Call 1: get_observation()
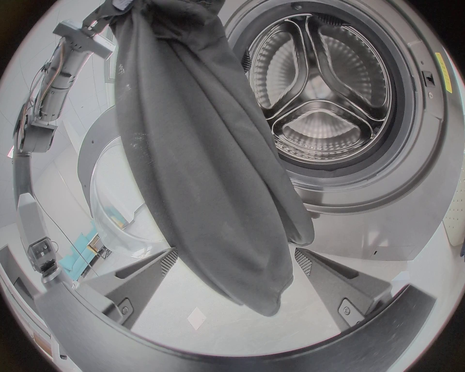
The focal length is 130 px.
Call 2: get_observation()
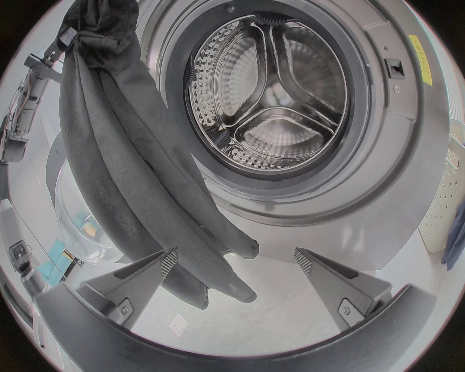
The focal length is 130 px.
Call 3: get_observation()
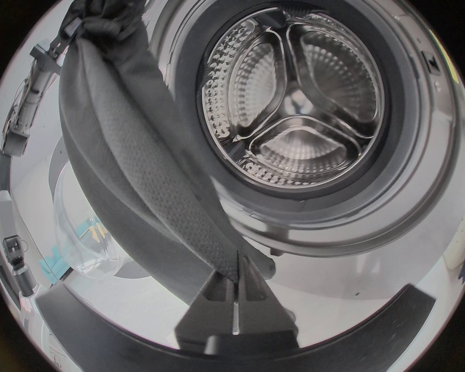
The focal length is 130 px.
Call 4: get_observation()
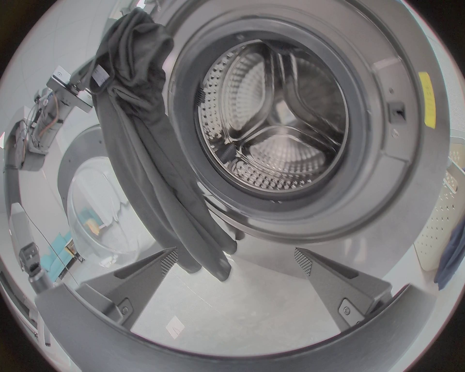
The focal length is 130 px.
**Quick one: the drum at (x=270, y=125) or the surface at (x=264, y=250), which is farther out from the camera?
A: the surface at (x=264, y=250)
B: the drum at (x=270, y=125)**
B

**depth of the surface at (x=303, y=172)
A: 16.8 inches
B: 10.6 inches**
A

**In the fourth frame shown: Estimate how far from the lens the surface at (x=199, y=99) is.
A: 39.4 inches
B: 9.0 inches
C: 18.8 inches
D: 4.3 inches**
B

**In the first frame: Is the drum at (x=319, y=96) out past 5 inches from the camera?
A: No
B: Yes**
B

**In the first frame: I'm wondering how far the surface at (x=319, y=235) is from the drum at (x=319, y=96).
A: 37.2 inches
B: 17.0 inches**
B

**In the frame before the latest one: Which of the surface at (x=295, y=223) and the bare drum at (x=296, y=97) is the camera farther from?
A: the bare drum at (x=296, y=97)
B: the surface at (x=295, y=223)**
A

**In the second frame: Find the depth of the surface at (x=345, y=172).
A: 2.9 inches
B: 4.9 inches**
B

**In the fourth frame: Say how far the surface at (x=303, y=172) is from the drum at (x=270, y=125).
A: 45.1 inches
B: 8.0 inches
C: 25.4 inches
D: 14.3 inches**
B

